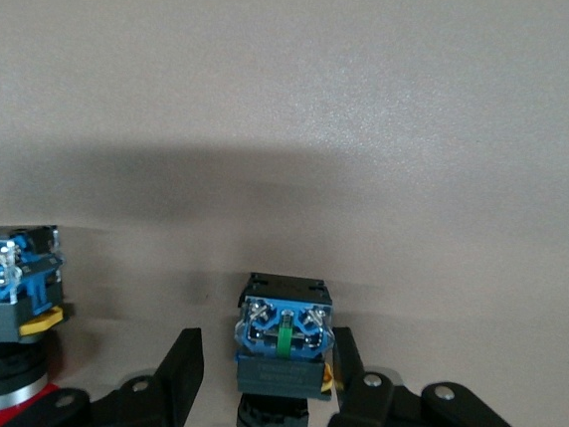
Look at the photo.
Prompt: Tell me the distance from the camera to the spot at pixel (212, 160). Give it in m. Use a full sentence.
Response: Relative to the camera, the spot at pixel (212, 160) sits at a depth of 0.162 meters.

Prompt: Distance of the red-capped button at (11, 295) from the lens (m)? Use a full sentence.
Response: By my estimate, the red-capped button at (11, 295) is 0.144 meters from the camera.

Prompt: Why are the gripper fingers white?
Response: The gripper fingers are actually black, not white.

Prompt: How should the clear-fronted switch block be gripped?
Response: Gently, by its solid sides

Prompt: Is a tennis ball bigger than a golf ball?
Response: Yes, a tennis ball is bigger than a golf ball.

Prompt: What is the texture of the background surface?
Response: Fine, slightly speckled grain

